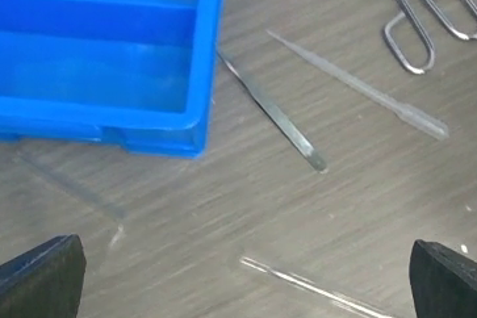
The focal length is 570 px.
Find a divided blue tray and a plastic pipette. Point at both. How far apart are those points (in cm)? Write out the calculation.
Divided blue tray: at (47, 36), depth ≈ 42.7 cm
Plastic pipette: at (411, 114), depth ≈ 41.9 cm
Offset across the image ≈ 27.9 cm
Depth offset = 42.7 − 41.9 = 0.8 cm
Distance = √(offset across the image² + depth offset²) = √(27.9² + 0.8²) = 27.9 cm
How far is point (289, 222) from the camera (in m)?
0.404
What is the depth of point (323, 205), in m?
0.407
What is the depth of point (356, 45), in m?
0.436
